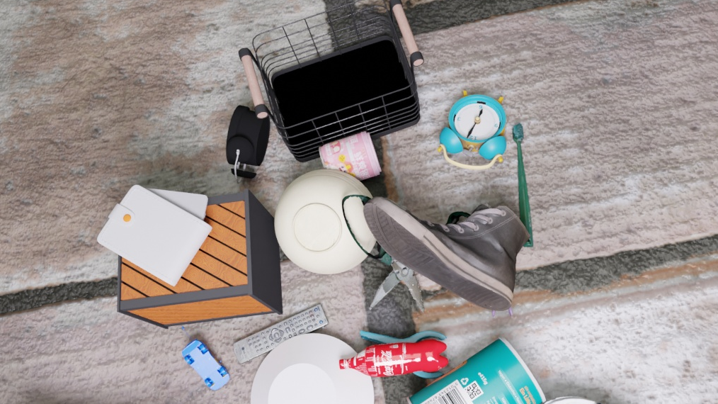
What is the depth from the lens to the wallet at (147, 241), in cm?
81.1
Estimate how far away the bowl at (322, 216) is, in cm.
89.2
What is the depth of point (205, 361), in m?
0.90
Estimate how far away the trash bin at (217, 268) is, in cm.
88.6
